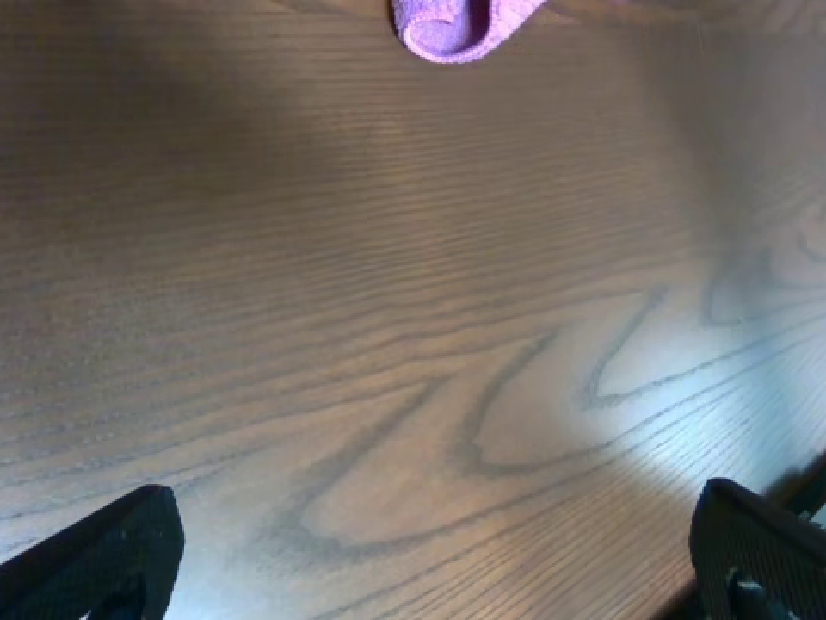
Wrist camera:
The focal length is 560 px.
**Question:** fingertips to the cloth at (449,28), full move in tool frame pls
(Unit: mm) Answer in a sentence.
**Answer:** To land the fingertips on the cloth, translate the gripper 12 mm right, 77 mm up and 257 mm forward.

